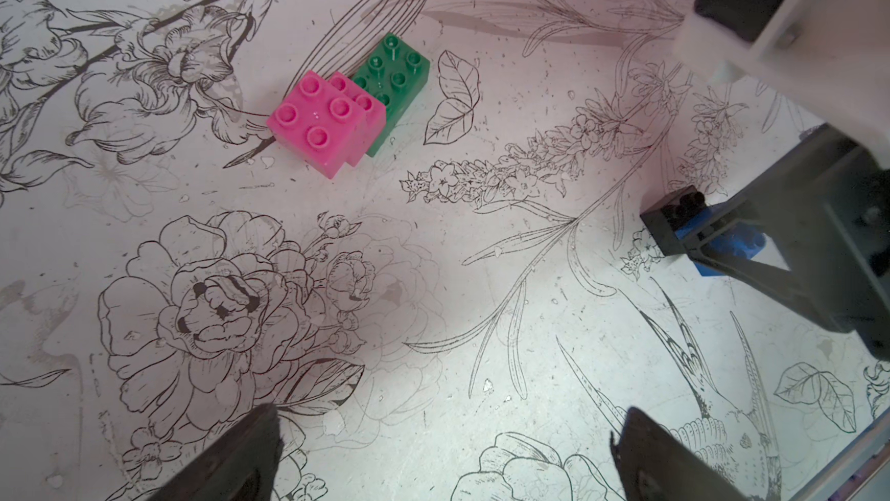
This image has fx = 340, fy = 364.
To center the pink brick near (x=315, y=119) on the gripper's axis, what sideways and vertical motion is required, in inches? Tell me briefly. Go 2.4 in left and 2.4 in up.
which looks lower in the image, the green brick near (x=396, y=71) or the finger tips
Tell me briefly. The finger tips are lower in the image.
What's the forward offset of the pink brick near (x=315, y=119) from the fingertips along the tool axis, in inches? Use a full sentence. Ignoring sideways offset, the pink brick near (x=315, y=119) is ahead of the fingertips along the tool axis by 3.8 in.
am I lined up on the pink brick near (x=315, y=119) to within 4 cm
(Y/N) N
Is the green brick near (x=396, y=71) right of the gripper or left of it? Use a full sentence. From the hand's current position, the green brick near (x=396, y=71) is to the left.
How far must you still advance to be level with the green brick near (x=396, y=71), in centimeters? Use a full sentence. Depth-wise, along the approach, the green brick near (x=396, y=71) lies in front of the fingers by 15.8 cm.
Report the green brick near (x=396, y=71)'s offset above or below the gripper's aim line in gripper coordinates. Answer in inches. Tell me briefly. The gripper should go 2.9 in up.
